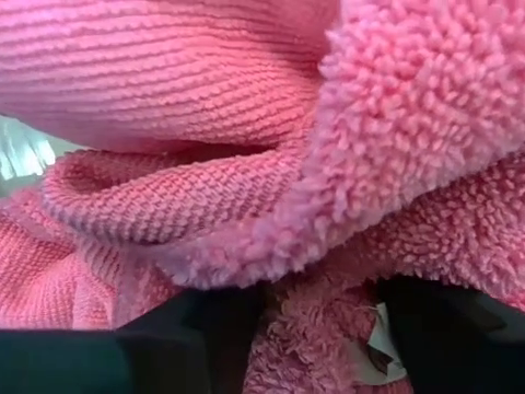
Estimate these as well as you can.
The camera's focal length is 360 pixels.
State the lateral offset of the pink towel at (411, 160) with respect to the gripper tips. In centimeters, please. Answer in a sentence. The left/right gap between the gripper fingers and the pink towel at (411, 160) measures 1.0 cm right.
